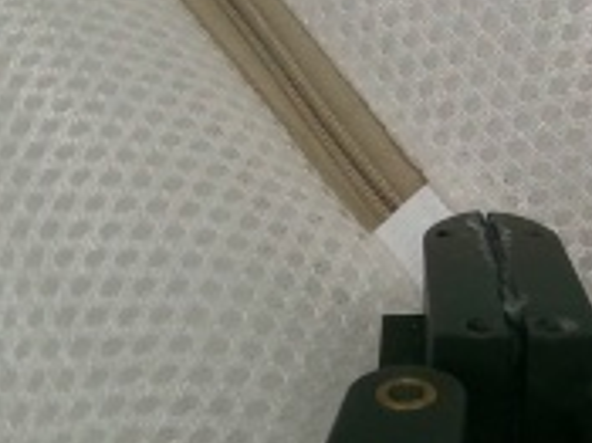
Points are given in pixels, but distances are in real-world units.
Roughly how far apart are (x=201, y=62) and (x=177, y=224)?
0.113 feet

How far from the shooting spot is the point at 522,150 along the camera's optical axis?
95 millimetres

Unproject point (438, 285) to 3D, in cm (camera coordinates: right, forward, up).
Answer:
(1.6, 8.0, -0.7)

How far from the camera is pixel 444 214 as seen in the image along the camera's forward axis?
99 millimetres

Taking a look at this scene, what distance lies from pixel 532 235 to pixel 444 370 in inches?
0.98

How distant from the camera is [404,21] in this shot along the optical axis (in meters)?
0.108

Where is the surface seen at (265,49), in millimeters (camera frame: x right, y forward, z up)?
(-4, 125, 28)

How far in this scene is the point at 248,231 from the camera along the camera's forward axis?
0.102 m

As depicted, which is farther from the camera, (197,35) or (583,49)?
(197,35)

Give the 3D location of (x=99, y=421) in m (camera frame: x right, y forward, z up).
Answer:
(-0.024, 0.098, -0.025)

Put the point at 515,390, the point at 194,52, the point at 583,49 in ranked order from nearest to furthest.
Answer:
the point at 515,390 < the point at 583,49 < the point at 194,52

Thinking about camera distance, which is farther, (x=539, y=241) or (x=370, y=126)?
(x=370, y=126)

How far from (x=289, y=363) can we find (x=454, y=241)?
1.03 inches

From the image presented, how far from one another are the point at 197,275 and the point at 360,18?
4.6 centimetres

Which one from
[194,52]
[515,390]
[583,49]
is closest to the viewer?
[515,390]

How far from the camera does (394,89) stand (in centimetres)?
10.7

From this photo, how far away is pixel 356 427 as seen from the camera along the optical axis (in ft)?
0.207

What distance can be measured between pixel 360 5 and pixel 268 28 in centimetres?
1.8

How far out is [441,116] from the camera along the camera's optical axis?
0.102 metres

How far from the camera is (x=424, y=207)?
0.331ft

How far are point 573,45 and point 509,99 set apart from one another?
0.011m

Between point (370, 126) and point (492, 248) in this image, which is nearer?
point (492, 248)

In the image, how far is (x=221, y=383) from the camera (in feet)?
0.312
